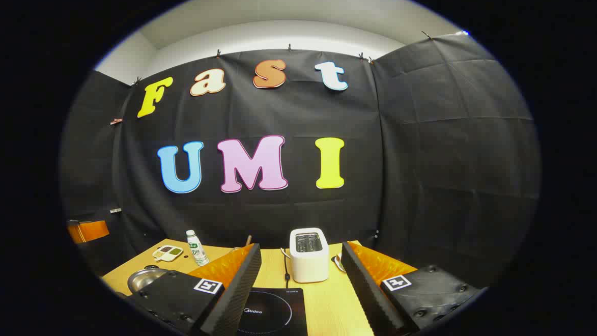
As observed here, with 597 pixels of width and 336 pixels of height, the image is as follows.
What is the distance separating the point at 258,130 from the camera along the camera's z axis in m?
0.803

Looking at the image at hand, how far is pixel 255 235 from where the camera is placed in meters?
0.832

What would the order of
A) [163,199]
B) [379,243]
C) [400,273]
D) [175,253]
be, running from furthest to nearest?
1. [379,243]
2. [163,199]
3. [175,253]
4. [400,273]

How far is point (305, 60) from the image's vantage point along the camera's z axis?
81.4 centimetres

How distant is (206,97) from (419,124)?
1.205 metres

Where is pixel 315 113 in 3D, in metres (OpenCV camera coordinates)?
(0.094, -0.335, 0.841)

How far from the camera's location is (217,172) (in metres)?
0.790

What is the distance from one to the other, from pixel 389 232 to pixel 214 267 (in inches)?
42.20

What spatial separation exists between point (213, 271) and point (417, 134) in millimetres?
985

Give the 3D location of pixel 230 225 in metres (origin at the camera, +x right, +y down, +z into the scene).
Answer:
(-0.389, 0.366, 0.816)

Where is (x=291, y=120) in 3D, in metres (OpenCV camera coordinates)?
(-0.035, -0.284, 0.825)

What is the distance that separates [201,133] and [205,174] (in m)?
0.262

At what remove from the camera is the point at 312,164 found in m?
0.851

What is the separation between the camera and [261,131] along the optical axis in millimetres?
805

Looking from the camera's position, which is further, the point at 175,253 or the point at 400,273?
the point at 175,253

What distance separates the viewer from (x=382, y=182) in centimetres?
93.3

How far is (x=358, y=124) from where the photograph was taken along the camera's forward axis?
0.883 meters

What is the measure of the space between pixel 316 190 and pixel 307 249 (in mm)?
439

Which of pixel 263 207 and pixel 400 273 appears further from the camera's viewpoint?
pixel 263 207

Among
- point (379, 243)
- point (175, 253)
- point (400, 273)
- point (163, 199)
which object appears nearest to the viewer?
point (400, 273)

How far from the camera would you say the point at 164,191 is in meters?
0.739

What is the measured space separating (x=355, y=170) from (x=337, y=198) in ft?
0.675
